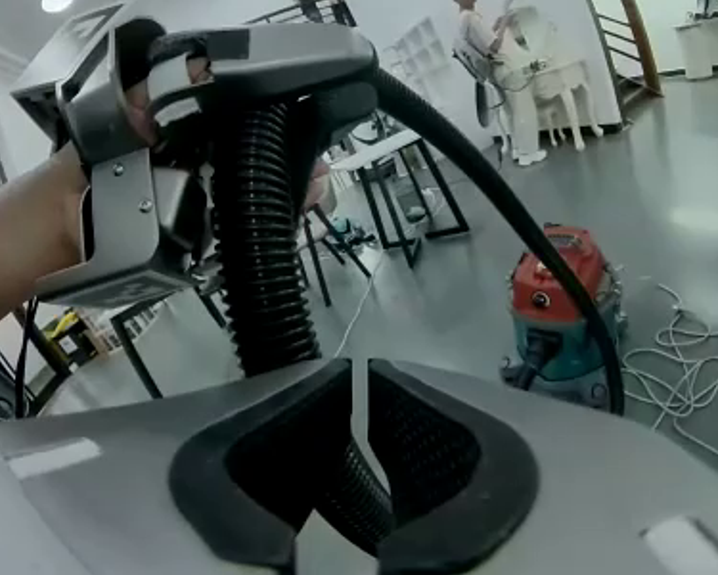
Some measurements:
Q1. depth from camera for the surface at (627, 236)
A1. 1.09 m

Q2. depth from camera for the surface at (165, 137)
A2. 0.11 m

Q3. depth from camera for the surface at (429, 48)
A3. 2.88 m

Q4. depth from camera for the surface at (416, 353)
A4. 1.25 m

